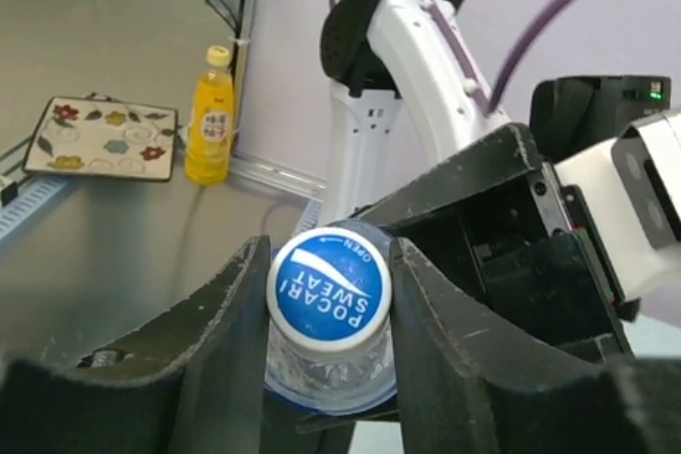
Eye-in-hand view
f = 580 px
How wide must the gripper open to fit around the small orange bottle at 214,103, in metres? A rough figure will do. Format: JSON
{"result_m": 0.06}

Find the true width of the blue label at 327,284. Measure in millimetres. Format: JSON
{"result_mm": 24}

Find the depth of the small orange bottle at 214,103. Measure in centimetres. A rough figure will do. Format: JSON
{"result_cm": 82}

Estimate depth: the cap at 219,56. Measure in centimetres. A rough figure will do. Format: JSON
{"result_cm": 81}

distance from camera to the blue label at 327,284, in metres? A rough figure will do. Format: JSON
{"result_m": 0.13}

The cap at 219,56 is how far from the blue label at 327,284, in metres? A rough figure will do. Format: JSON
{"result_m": 0.72}

